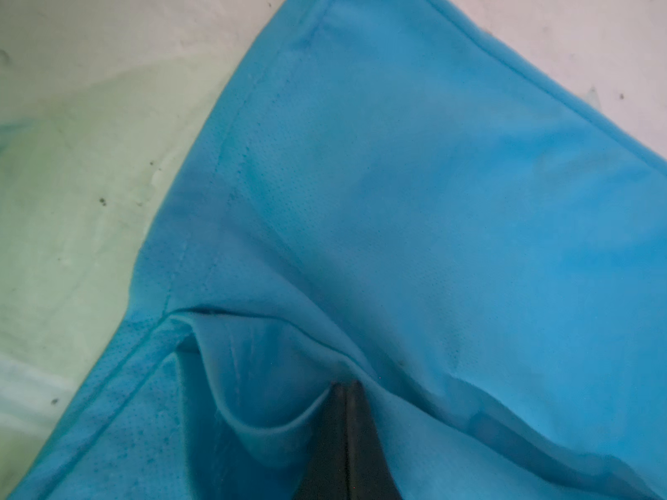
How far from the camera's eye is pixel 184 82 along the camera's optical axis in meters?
0.098

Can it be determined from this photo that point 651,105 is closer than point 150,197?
No

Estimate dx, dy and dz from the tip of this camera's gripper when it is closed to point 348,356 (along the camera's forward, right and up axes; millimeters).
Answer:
(8, 2, 12)

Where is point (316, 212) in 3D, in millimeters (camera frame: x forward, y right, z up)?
(102, -6, 13)

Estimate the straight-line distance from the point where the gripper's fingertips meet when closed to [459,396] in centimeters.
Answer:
4.8

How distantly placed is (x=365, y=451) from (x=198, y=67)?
121mm

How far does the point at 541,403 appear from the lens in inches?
4.43

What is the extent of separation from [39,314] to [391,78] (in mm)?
142

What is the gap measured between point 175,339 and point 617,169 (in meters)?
0.189

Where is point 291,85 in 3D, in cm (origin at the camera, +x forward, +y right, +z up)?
(10.2, -1.5, 5.6)

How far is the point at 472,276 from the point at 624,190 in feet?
0.264

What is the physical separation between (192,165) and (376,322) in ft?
0.274

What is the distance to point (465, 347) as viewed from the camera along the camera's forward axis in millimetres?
109

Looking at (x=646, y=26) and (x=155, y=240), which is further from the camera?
(x=646, y=26)

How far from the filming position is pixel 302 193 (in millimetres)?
101

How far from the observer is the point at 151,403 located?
97 mm

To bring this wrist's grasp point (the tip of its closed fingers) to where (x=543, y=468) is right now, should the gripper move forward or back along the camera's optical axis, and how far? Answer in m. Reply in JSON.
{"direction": "forward", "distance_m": 0.019}

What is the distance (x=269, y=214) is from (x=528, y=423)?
129mm

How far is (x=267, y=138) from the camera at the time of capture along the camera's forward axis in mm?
100

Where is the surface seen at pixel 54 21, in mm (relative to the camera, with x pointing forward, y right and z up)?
(94, -91, 70)

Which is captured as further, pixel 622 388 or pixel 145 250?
pixel 622 388

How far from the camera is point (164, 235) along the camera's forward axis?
0.098m

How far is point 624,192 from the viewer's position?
0.116 metres

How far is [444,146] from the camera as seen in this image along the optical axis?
0.353 ft

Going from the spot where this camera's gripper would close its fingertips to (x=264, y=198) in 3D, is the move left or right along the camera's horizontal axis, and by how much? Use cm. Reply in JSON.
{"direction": "left", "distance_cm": 2.8}
